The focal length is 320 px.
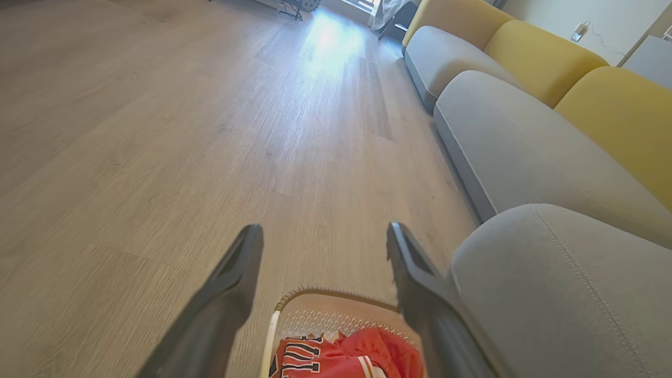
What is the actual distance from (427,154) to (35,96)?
1.337 metres

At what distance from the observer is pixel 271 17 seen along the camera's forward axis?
2209mm

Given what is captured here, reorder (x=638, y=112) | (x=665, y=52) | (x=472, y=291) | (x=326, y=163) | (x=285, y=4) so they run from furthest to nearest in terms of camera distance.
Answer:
(x=285, y=4), (x=665, y=52), (x=638, y=112), (x=326, y=163), (x=472, y=291)

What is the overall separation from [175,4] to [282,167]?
4.491ft

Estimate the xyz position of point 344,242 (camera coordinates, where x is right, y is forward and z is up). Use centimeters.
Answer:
(1.9, 79.2, -13.6)

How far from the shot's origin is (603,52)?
6.103 feet

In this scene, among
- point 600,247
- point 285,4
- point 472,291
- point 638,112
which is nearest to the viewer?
point 600,247

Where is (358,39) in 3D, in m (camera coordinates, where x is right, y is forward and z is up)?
(0.188, 2.721, 1.285)

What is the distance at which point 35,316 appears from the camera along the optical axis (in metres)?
0.435

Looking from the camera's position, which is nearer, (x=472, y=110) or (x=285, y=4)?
(x=472, y=110)

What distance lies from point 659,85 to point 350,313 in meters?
1.649

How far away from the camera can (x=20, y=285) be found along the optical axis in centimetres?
45.5

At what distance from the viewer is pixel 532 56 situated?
1.968 m

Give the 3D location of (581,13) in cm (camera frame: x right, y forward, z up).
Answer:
(171.5, 215.1, 122.8)

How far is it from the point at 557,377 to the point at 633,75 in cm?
162.6

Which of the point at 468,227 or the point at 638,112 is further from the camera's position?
the point at 638,112

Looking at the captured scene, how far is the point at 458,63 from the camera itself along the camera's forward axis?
172.4 centimetres

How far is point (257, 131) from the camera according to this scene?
3.372 ft

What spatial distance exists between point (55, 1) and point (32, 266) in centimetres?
127.3

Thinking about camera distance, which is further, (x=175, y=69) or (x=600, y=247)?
(x=175, y=69)

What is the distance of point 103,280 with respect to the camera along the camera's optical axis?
0.511m

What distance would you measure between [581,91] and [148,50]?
1963 mm

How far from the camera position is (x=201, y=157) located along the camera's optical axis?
32.60 inches
